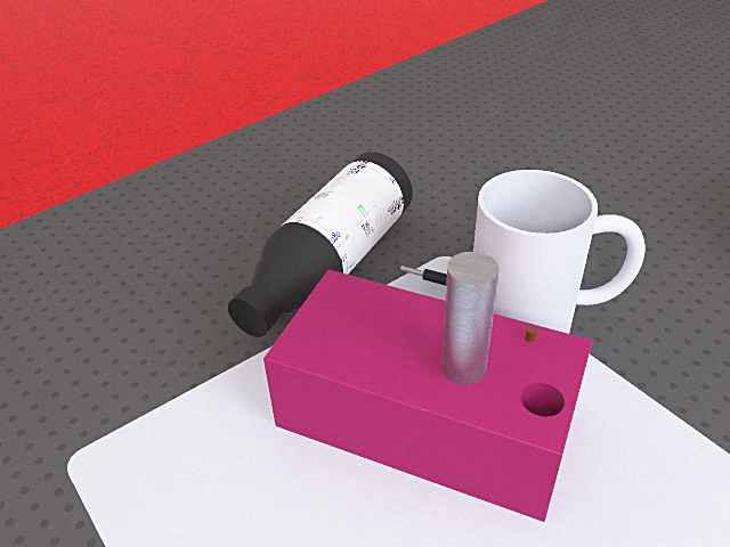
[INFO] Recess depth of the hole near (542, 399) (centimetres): 2cm
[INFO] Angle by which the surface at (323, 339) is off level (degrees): 0°
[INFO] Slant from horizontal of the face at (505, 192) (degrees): 90°
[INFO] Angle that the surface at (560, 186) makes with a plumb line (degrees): 0°
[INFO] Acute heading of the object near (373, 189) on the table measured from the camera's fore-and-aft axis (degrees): 31°
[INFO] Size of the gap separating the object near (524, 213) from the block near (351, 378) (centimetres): 2cm
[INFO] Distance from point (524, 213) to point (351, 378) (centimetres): 16cm
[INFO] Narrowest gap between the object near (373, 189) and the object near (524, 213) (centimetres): 8cm
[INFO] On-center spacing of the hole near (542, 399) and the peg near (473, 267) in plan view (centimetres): 4cm
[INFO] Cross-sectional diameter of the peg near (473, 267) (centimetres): 2cm
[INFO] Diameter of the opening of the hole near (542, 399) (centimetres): 2cm
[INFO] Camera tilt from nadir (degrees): 49°
